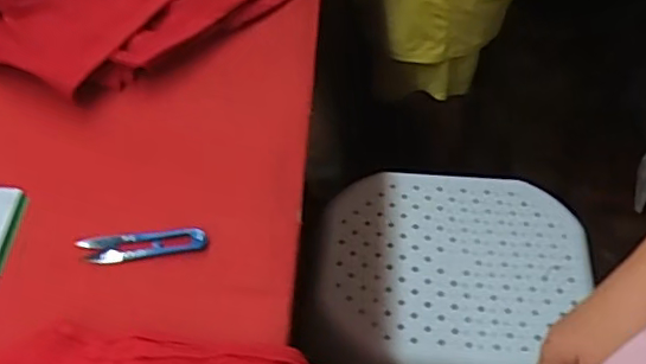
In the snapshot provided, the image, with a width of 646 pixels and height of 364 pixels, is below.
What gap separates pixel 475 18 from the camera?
0.969 metres

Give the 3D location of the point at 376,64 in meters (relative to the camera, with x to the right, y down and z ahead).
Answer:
(0.079, -0.174, 1.004)

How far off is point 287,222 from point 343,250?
220mm

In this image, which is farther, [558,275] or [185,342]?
[558,275]

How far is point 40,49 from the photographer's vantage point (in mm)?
665

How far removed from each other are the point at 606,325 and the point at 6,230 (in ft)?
1.547

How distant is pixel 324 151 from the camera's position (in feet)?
3.647

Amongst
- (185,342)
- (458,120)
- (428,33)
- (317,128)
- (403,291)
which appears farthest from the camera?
(458,120)

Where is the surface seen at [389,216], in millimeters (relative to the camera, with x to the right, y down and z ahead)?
(83, 43, 845)

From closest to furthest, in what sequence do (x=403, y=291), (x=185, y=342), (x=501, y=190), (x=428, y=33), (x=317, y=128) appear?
(x=185, y=342)
(x=403, y=291)
(x=501, y=190)
(x=428, y=33)
(x=317, y=128)

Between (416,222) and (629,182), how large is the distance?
44.96 inches

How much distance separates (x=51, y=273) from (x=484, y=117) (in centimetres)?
137.2

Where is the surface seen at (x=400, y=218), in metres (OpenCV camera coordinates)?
(0.096, 0.046, 0.841)

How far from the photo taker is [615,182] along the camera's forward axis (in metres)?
1.762

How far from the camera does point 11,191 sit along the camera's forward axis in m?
0.585

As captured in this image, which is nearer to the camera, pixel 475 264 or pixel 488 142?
pixel 475 264

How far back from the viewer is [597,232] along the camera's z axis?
1517mm

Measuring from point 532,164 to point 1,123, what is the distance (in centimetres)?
141.3

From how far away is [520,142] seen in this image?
1.754 m

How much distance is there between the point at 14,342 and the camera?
1.676 ft

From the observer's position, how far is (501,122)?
68.76 inches

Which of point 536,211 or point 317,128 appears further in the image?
point 317,128

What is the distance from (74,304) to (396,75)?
63.5cm
